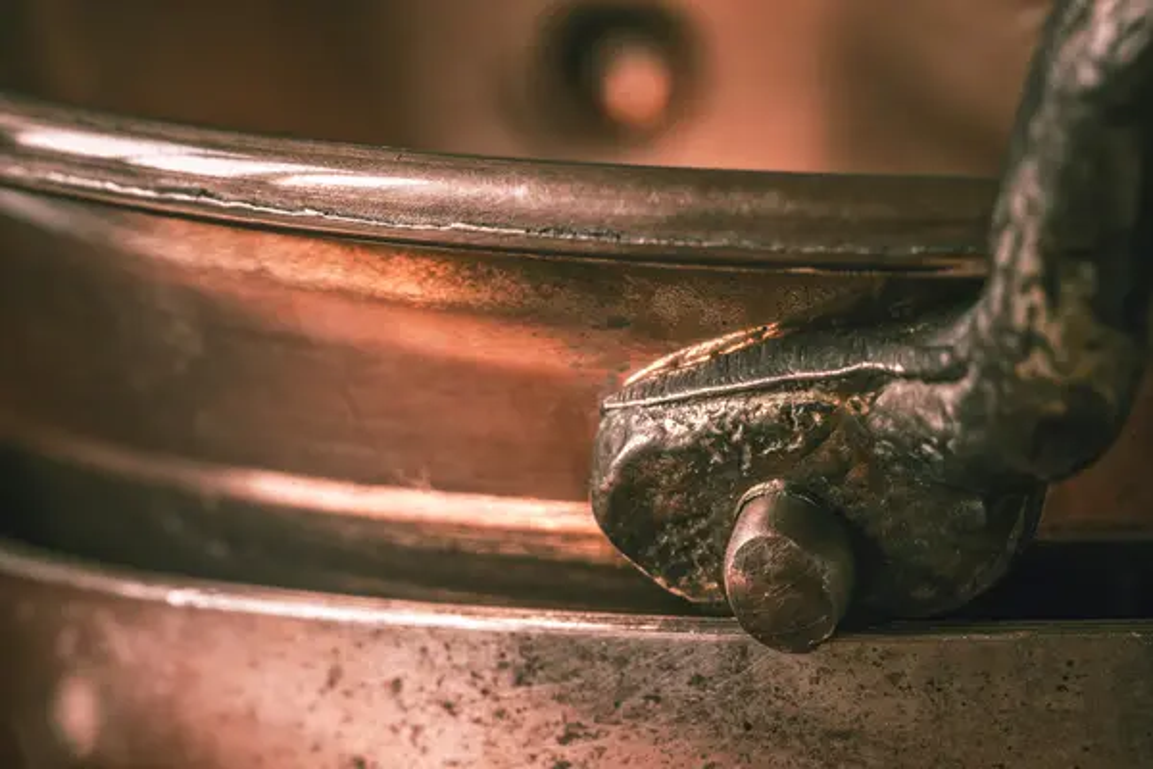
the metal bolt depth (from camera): 134 millimeters.
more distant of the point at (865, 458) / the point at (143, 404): The point at (143, 404).
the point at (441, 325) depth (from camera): 146 millimeters.
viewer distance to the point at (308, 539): 160 millimeters.
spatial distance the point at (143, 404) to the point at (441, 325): 35 millimeters.
